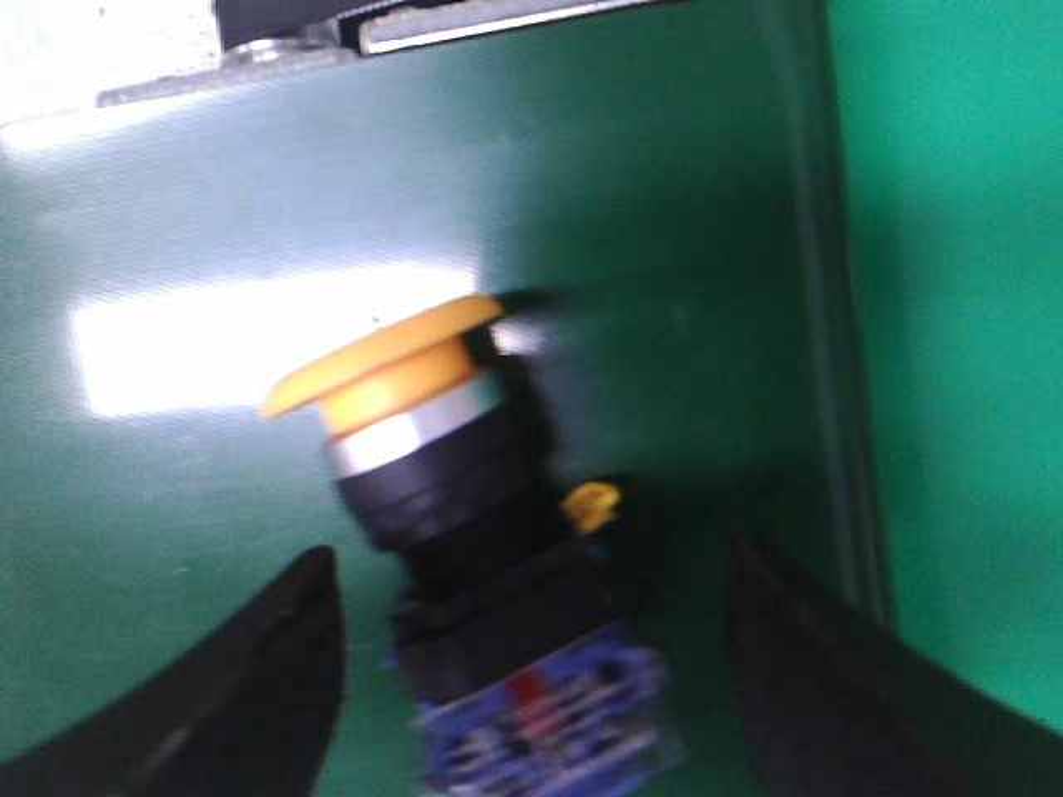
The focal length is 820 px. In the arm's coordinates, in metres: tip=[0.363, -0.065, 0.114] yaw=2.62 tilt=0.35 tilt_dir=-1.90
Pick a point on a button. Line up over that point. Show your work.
Button: pixel (449, 548)
Spot straight below the gripper: (550, 584)
Gap right in the image ≈ -0.016 m
Gap up in the image ≈ 0.005 m
Image right, in the arm's axes = (cos(yaw), sin(yaw)) = (cos(2.62), sin(2.62)) = (-0.867, 0.498)
Image up, in the arm's axes = (-sin(yaw), cos(yaw)) = (-0.498, -0.867)
Move = gap right · image right + gap up · image up = -0.016 · (-0.867, 0.498) + 0.005 · (-0.498, -0.867) = (0.011, -0.012) m
Target = tip + move = (0.363, -0.065) + (0.011, -0.012) = (0.374, -0.077) m
Length of the move = √(0.011² + (-0.012)²) = 0.016 m
Lined up to begin with (within 0.02 m)? 0.016 < 0.02, so yes
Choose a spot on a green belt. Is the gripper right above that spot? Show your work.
Green belt: pixel (665, 216)
Spot straight below the gripper: (550, 584)
Gap right in the image ≈ 0.021 m
Gap up in the image ≈ 0.059 m
Image right, in the arm's axes = (cos(yaw), sin(yaw)) = (cos(2.62), sin(2.62)) = (-0.867, 0.498)
Image up, in the arm's axes = (-sin(yaw), cos(yaw)) = (-0.498, -0.867)
Move = gap right · image right + gap up · image up = 0.021 · (-0.867, 0.498) + 0.059 · (-0.498, -0.867) = (-0.048, -0.041) m
Target = tip + move = (0.363, -0.065) + (-0.048, -0.041) = (0.315, -0.106) m
Length of the move = √((-0.048)² + (-0.041)²) = 0.063 m
Lined up (within 0.02 m)? 0.063 ≥ 0.02, so no
